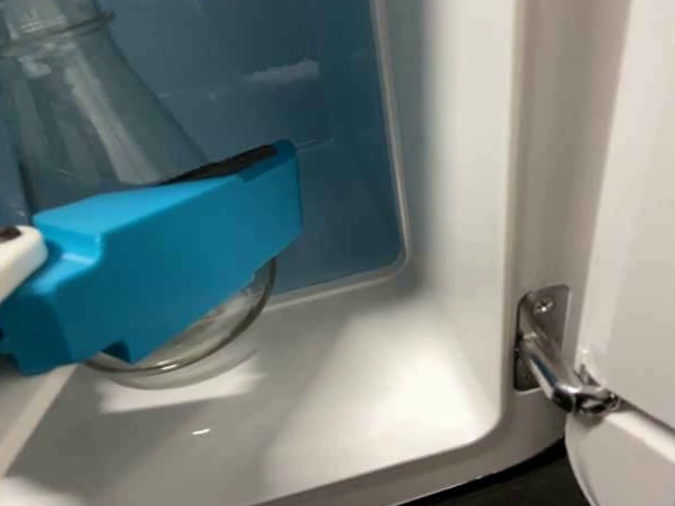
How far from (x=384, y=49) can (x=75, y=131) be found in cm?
9.2

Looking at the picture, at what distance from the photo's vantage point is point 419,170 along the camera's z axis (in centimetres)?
14.6

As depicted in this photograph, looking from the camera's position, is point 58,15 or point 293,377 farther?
point 293,377

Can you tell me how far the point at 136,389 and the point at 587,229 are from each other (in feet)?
0.50

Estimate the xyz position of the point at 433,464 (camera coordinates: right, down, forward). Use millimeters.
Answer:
(27, 60, 139)

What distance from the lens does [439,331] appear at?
0.16 m

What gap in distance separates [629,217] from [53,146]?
0.14 meters

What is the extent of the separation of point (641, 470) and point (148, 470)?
0.13 meters

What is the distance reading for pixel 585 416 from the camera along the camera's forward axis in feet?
0.36

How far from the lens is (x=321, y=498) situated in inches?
5.46

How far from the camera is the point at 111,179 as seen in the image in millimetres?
143

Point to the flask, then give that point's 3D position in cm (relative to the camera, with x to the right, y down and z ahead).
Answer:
(98,117), at (-6.7, -3.8, 13.7)

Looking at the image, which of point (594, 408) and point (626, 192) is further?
point (594, 408)

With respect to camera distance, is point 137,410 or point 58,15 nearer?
point 58,15

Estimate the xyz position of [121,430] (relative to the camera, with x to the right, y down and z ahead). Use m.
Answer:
(-0.071, 0.058, 0.160)

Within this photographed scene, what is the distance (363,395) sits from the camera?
0.15 metres

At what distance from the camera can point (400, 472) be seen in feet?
0.45

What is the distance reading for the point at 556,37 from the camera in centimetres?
7.6

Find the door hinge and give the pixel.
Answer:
[548, 357]
